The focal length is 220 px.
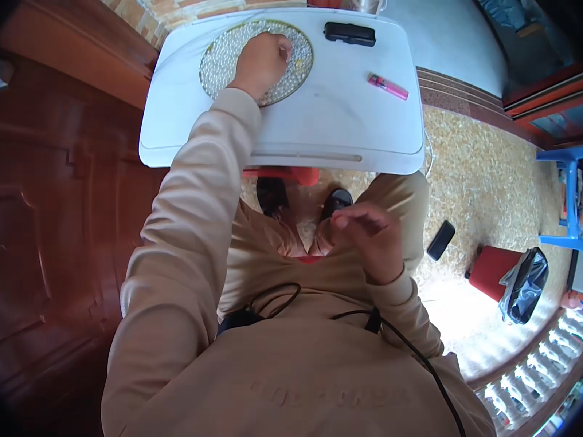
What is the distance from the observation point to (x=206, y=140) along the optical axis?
24.2 centimetres

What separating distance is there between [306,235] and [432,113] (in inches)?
31.85

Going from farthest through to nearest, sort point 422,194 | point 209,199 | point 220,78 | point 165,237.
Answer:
point 422,194 → point 220,78 → point 209,199 → point 165,237

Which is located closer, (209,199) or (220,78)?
(209,199)

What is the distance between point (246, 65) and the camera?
260 mm

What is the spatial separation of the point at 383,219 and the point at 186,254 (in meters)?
0.237

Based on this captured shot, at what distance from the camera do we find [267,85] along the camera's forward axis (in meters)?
0.271

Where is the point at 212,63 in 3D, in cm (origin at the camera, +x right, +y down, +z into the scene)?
(-16.1, -31.7, 35.5)

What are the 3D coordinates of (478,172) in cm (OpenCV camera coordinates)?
(91.7, -21.8, 79.2)

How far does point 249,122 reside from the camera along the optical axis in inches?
10.83

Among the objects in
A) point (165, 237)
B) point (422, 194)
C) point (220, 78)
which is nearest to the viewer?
point (165, 237)

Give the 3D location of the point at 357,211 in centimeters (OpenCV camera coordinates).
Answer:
(8.3, -0.9, 27.4)

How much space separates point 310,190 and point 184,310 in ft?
2.384

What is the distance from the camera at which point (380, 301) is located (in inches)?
11.33

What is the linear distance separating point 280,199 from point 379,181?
427 millimetres

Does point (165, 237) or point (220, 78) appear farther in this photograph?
point (220, 78)

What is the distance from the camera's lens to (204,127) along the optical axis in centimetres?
25.0

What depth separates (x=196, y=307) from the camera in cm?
19.5

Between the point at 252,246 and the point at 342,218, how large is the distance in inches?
10.56

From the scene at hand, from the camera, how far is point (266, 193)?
813 mm

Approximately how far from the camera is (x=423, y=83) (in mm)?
781

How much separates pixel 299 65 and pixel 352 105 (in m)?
0.131
